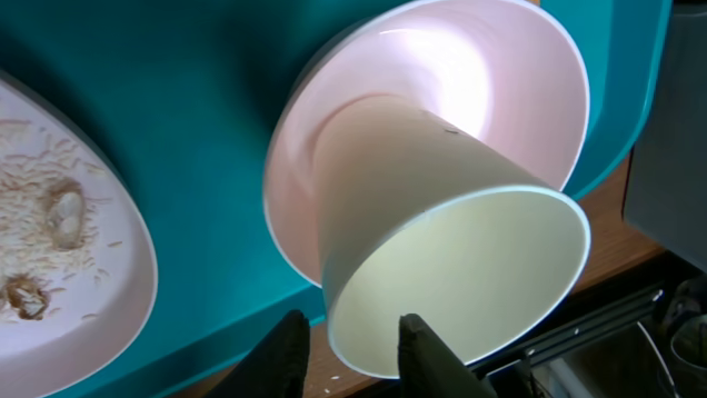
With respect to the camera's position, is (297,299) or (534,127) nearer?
(534,127)

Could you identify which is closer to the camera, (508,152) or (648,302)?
(508,152)

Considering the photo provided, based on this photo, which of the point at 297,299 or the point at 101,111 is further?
the point at 297,299

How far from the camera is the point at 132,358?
0.684ft

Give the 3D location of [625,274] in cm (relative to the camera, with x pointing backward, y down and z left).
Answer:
(-30.1, 6.3, -23.0)

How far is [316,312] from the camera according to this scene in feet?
0.691

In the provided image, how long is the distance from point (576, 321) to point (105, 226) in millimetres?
341

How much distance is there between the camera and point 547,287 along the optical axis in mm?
113

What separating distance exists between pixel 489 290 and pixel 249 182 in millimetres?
109

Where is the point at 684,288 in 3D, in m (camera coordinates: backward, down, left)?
(-0.294, 0.074, -0.273)

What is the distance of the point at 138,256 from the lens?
0.514 ft

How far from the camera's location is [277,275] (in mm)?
199

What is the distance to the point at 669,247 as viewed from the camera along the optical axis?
8.88 inches

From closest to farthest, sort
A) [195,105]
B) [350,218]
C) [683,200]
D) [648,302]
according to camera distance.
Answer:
[350,218]
[195,105]
[683,200]
[648,302]

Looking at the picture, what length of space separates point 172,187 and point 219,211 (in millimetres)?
23

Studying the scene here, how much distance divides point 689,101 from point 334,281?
19.7 cm

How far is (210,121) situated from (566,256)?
133 mm

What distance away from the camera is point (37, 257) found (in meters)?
0.144

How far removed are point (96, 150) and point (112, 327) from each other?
0.322 ft

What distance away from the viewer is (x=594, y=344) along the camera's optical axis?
1.054 ft

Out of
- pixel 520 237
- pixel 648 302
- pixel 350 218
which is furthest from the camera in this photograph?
pixel 648 302

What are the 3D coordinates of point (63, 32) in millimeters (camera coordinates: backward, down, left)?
(-115, -53, 92)

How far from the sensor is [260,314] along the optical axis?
0.212m
